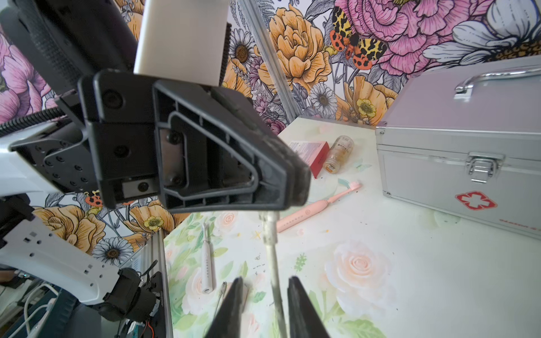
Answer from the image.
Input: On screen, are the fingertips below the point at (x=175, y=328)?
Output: No.
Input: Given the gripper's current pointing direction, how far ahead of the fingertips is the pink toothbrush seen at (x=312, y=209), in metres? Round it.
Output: Approx. 0.31 m.
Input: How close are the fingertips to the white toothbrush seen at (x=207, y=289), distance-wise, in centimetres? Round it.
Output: Roughly 42 cm.
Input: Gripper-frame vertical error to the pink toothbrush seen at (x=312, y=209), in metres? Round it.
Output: Move the gripper 0.18 m down.
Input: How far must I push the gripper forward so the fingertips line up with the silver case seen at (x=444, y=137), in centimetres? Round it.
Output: Roughly 18 cm ahead of the tips.
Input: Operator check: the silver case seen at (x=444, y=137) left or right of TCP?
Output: Right, judging by the image.
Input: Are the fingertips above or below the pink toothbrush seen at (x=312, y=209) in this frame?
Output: The fingertips appear below the pink toothbrush seen at (x=312, y=209) in the frame.
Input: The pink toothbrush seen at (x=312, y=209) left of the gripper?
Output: no
